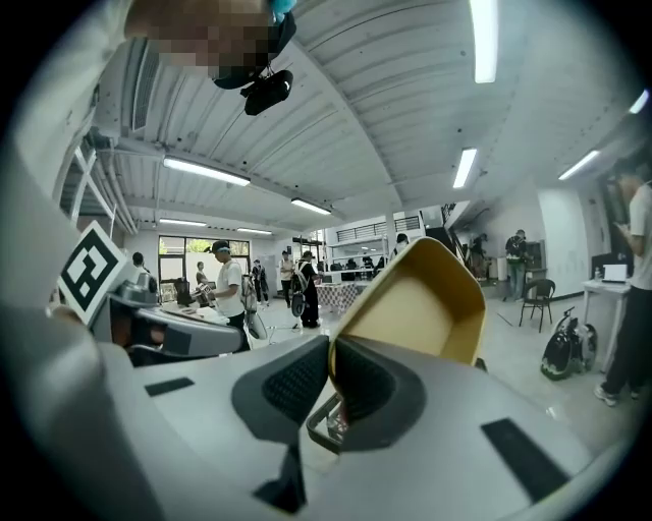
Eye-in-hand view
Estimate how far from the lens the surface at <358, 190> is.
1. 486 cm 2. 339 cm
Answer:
2
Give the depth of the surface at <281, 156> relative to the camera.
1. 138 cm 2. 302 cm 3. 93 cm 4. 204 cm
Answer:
4
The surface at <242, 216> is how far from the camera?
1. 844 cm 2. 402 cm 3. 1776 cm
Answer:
2
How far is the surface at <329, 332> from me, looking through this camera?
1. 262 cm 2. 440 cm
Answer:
1
